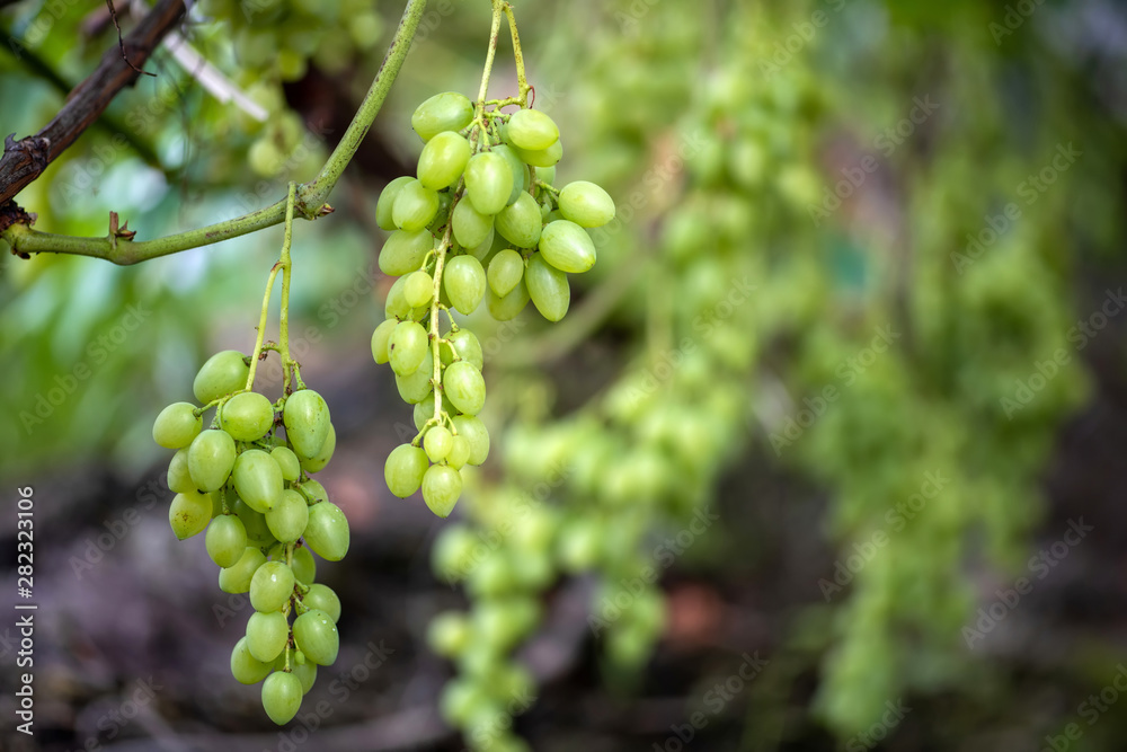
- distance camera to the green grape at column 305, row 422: 0.471 m
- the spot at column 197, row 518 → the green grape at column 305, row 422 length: 0.059 m
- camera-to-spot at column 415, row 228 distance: 0.495 m
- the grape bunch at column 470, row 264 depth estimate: 0.485 m
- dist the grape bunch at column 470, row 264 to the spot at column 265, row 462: 0.112 m
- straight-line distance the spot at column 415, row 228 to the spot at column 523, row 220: 0.045 m
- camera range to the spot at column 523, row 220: 0.489 m
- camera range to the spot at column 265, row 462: 0.461 m
